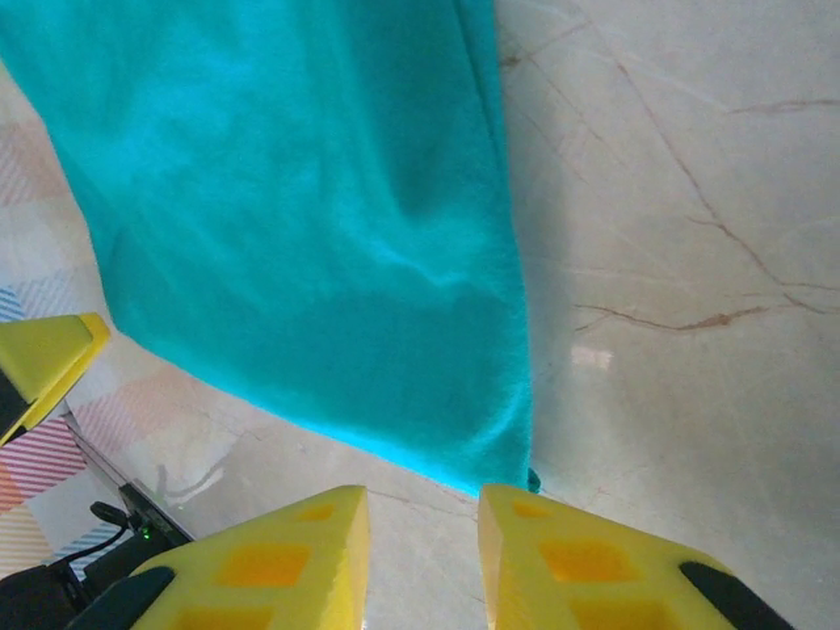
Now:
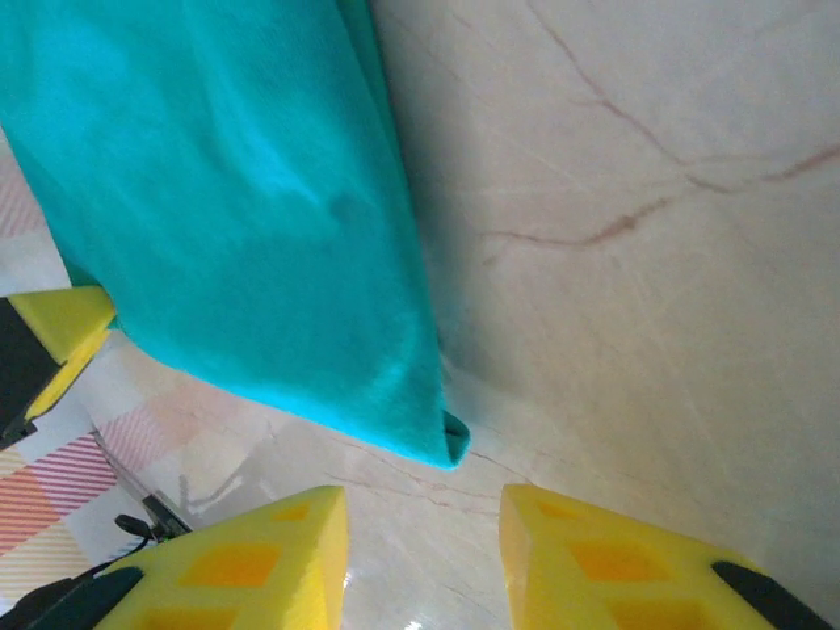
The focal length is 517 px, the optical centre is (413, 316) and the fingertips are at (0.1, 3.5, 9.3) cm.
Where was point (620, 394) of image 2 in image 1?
[687, 453]
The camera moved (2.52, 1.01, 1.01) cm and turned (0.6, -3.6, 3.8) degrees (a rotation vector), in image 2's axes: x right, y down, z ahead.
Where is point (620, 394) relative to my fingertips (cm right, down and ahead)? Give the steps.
Same point in image 1: (687, 453)
Lens distortion: small
With the camera's turn undone = (687, 453) rotated by (-0.6, 3.6, -3.8) degrees = (740, 444)
Shift in x = 740 - 620 = 120 px
Pixels from centre = 740 - 413 = 327 px
Depth = (focal length · move right - pixels from centre · move ahead) / shift = (517 · 2.52 - 327 · 1.01) / 120 = (1302.84 - 330.27) / 120 = 972.57 / 120 = 8.1 cm
Right of the camera = (x - centre x) · depth / focal length = (620 - 413) · 8.1 / 517 = 3.2 cm
Down from the camera = (y - centre y) · depth / focal length = (394 - 316) · 8.1 / 517 = 1.2 cm
Offset = (right, down, depth) - fingertips = (3.2, 1.2, 8.1) - (0.1, 3.5, 9.3) = (3.1, -2.3, -1.2) cm
If I closed now, would that point be between the fingertips? no
